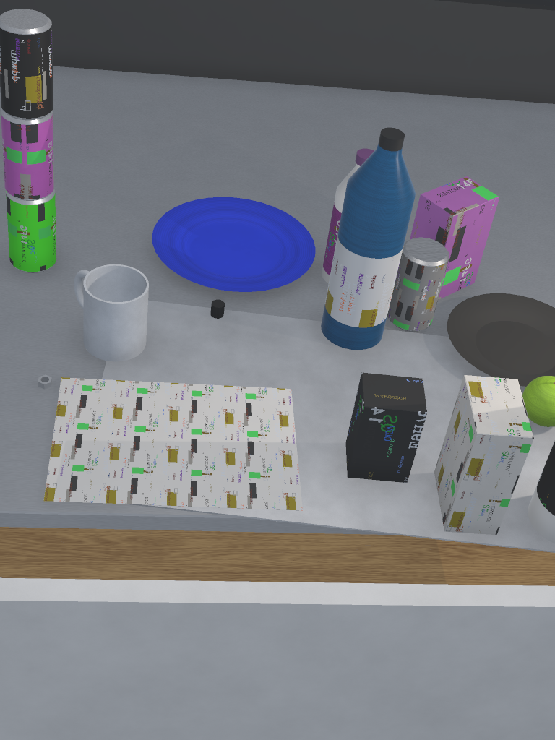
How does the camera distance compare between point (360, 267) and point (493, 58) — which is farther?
point (493, 58)

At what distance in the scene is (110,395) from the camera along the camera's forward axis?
1.37 meters

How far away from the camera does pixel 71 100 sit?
76.09 inches

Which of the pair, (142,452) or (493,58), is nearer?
(142,452)

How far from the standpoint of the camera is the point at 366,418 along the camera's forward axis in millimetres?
1243

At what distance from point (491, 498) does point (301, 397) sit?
0.30 m

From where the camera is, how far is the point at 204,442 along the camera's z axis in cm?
132.6

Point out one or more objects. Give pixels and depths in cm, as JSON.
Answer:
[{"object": "can", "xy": [28, 157], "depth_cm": 141.3}]

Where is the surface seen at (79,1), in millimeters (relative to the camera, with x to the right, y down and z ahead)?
(-356, -661, 1943)

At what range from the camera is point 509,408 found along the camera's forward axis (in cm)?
119.2

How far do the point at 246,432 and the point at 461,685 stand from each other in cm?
52.6

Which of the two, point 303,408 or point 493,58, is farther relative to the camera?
point 493,58

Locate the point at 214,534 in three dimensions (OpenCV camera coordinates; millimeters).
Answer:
(-139, 364, 2398)

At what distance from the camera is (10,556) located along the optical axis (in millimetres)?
2288

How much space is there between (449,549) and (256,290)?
1.12 m

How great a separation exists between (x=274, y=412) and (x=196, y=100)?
2.722ft

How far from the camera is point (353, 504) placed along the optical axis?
1279 millimetres

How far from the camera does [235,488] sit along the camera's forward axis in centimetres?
127.5
